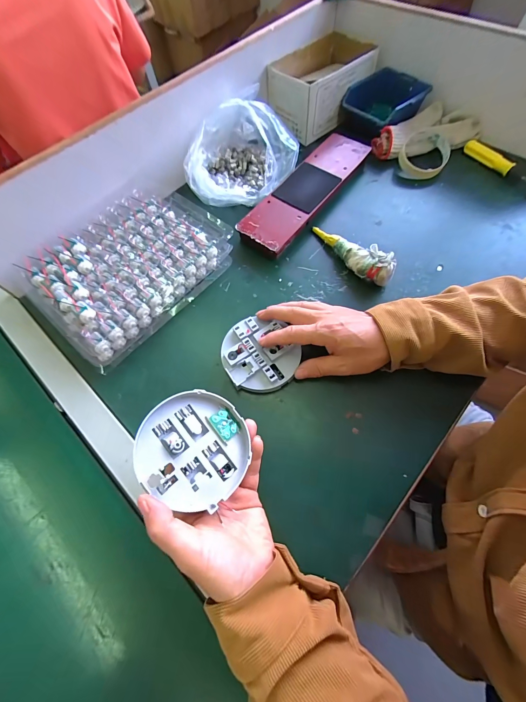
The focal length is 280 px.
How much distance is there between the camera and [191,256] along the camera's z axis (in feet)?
1.349

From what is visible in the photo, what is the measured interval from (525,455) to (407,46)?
2.249 feet

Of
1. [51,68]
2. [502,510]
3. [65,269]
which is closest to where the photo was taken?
[502,510]

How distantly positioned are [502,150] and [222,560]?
747mm

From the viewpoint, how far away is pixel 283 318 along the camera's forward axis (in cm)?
36.3

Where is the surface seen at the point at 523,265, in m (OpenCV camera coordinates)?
(0.396, -0.129, 0.425)

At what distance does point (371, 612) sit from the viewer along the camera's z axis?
0.399 m

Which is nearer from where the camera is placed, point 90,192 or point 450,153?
point 90,192

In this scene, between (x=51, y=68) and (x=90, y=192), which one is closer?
(x=90, y=192)

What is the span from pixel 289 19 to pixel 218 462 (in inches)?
28.95

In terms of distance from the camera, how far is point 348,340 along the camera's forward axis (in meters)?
0.319

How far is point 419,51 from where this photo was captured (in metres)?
0.497

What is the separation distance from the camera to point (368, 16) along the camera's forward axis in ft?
1.766

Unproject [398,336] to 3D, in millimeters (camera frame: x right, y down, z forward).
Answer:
(150, -16, 308)

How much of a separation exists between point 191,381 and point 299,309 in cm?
18.1

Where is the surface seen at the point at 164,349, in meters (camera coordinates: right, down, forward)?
(-0.137, -0.003, 0.389)

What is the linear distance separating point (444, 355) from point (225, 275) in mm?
314

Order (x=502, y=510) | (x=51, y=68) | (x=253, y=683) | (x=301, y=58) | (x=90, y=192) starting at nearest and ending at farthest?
(x=253, y=683) < (x=502, y=510) < (x=90, y=192) < (x=51, y=68) < (x=301, y=58)

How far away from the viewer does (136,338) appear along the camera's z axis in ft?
1.290

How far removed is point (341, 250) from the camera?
0.420 metres

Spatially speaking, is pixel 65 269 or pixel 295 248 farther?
pixel 295 248

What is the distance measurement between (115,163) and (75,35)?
274mm

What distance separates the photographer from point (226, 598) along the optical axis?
8.50 inches
